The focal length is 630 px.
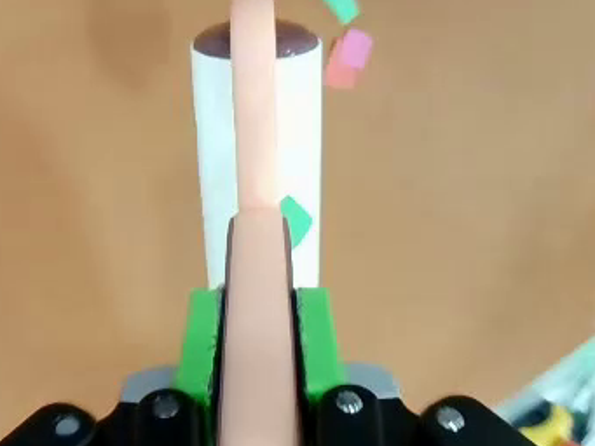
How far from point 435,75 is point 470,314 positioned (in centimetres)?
22.2

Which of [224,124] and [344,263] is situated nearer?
[224,124]

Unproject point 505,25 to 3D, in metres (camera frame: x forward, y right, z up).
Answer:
(0.451, 0.161, 0.148)

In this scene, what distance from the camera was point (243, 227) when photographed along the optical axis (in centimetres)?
14.7

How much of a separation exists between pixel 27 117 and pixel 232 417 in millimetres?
266

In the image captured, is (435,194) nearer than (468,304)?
Yes

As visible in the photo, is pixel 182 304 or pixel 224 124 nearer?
pixel 224 124

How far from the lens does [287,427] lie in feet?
0.346

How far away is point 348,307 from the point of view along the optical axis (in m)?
0.470

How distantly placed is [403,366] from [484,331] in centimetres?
9.2

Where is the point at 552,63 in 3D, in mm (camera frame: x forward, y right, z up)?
(489, 215, 129)

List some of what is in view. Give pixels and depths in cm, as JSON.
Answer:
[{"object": "lint roller", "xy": [257, 148], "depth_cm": 14.6}]

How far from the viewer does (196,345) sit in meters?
0.123

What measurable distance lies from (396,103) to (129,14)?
19.2cm

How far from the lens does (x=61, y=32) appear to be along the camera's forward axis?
12.23 inches

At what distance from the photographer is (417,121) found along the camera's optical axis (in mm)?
439

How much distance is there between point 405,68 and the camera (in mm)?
420

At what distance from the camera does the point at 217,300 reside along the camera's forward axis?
13.7 centimetres
